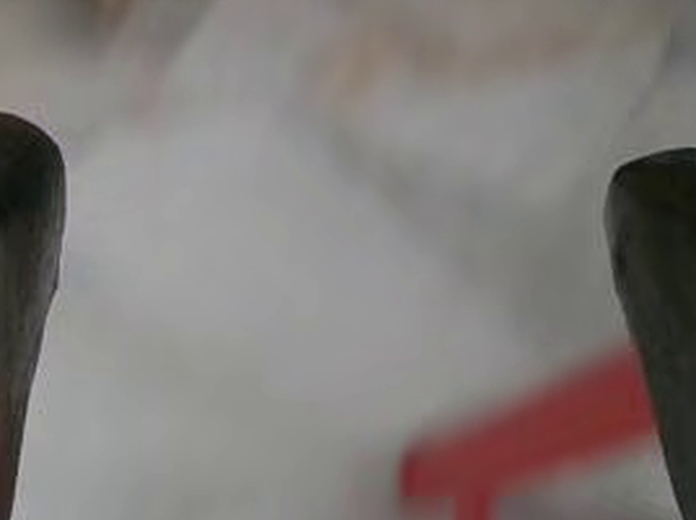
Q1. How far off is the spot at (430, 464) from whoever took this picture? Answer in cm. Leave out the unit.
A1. 74.0

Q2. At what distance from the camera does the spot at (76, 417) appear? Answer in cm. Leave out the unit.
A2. 74.4

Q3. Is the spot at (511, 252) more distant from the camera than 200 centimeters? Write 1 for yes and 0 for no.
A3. 0

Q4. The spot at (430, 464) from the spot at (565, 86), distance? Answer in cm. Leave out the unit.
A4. 38.4

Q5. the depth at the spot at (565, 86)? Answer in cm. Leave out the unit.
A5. 94.7

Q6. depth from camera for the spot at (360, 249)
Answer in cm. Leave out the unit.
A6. 84.5

